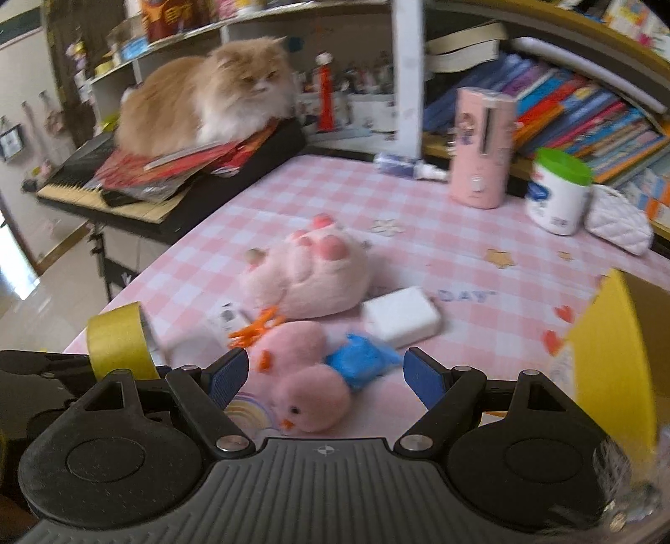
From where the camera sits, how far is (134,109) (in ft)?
1.508

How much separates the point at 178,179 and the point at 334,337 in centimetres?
32.1

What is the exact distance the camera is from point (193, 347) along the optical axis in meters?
0.260

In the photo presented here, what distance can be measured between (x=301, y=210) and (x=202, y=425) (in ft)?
1.227

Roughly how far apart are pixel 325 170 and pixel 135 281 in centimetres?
34.7

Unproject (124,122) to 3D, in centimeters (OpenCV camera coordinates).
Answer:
(-39.4, -30.8, 47.3)

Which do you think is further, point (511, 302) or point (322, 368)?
point (511, 302)

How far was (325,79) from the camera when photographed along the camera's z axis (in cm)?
44.7

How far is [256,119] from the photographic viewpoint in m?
0.471

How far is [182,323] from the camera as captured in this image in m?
0.282

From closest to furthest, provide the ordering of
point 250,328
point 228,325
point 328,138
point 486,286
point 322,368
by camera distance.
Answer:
point 322,368, point 250,328, point 228,325, point 486,286, point 328,138

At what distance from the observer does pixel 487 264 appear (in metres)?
0.313

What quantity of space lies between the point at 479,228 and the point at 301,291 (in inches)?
10.22

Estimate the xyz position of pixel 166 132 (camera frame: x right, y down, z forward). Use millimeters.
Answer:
(-284, -265, 472)

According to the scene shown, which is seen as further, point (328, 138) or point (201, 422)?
point (328, 138)

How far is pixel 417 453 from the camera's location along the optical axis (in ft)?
0.176

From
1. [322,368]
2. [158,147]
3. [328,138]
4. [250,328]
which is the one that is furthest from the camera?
[328,138]

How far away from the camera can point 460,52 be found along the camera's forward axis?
0.360 metres

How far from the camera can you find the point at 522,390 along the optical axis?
0.232ft

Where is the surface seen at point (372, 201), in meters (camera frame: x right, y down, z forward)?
(0.068, -0.107, 0.422)

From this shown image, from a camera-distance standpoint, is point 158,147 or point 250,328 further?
point 158,147

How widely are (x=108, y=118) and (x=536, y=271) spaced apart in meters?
1.383

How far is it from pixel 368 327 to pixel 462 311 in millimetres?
95
